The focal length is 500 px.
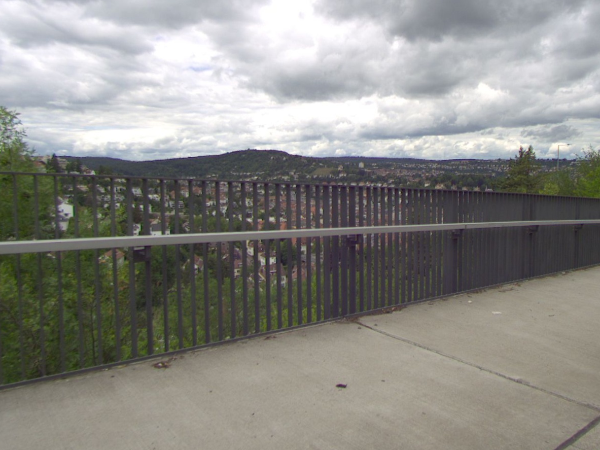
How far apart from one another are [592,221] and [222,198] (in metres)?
8.08

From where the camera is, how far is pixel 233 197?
13.7ft

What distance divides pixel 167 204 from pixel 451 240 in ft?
12.5

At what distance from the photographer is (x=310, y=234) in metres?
4.52

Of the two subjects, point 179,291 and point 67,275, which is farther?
point 179,291

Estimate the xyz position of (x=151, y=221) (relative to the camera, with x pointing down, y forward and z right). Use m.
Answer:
(-0.03, 3.76, -1.08)

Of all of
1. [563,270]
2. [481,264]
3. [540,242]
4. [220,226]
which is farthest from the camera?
[563,270]

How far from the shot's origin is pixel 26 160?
23.8 ft

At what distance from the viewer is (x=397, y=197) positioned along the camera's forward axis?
5471 millimetres

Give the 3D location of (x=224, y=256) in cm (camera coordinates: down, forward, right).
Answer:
(25, 415, -61)

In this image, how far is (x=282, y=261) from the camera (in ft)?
14.8

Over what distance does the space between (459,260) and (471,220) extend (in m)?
0.51

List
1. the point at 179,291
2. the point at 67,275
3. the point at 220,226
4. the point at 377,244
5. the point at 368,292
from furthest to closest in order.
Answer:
the point at 179,291, the point at 368,292, the point at 67,275, the point at 377,244, the point at 220,226

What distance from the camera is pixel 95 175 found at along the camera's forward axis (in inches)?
139

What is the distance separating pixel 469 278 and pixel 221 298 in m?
33.8

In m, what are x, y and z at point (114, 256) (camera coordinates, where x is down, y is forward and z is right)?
(0.53, 9.07, -3.24)

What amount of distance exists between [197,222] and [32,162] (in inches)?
176

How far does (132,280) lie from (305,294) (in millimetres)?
11108

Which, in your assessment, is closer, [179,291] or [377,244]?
[377,244]

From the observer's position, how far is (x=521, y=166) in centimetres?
6720

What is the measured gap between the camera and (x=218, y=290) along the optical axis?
39617 mm

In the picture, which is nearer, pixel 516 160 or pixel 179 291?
pixel 179 291

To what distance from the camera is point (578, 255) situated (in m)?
8.89
